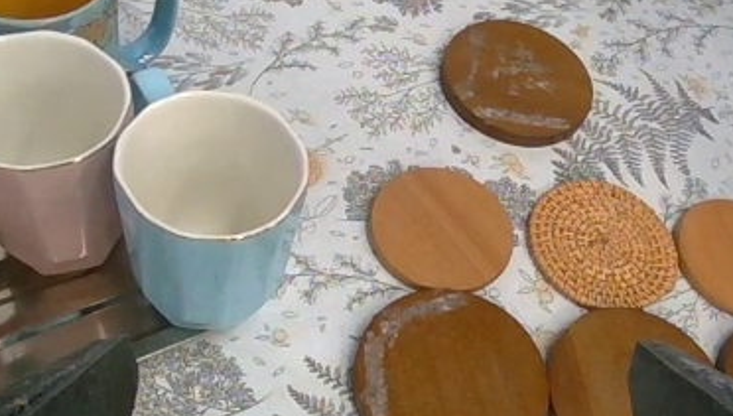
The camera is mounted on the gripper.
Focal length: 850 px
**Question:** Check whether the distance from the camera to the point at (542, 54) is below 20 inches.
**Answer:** No.

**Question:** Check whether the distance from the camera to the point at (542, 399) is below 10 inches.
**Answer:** No.

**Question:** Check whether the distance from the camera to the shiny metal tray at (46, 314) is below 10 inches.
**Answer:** No.

